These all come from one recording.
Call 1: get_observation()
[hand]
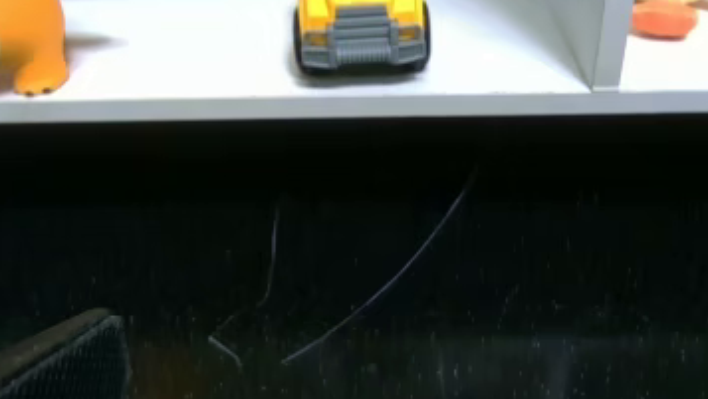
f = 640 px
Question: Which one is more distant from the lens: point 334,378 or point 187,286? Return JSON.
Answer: {"result": "point 187,286"}

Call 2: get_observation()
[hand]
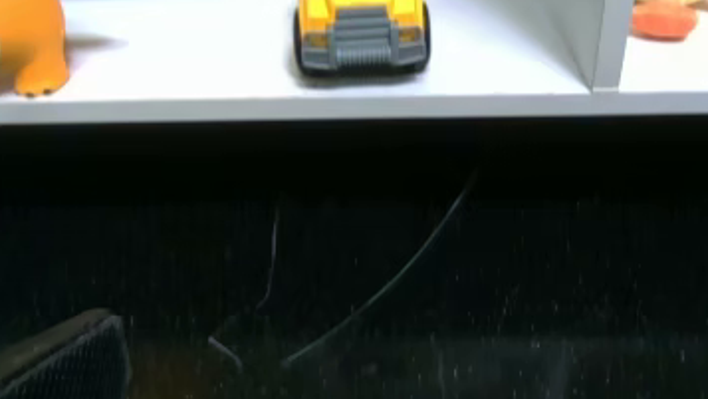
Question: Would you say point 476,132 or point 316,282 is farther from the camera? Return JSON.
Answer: {"result": "point 476,132"}

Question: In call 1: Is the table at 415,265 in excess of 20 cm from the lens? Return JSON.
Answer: {"result": true}

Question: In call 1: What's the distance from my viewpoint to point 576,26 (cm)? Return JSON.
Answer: {"result_cm": 30.9}

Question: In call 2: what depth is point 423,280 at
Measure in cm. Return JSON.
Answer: {"result_cm": 33.2}

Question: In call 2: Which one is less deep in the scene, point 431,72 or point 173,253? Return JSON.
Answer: {"result": "point 431,72"}

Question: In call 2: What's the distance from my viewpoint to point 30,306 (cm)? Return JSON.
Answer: {"result_cm": 33.9}

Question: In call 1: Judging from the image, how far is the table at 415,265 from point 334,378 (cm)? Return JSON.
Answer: {"result_cm": 8.0}

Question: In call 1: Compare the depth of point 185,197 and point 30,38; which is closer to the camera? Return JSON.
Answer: {"result": "point 30,38"}

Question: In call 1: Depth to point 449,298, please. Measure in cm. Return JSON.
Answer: {"result_cm": 31.9}

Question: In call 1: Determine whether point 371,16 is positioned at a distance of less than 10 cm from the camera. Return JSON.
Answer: {"result": false}

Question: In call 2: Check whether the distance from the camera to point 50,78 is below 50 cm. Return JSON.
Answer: {"result": true}

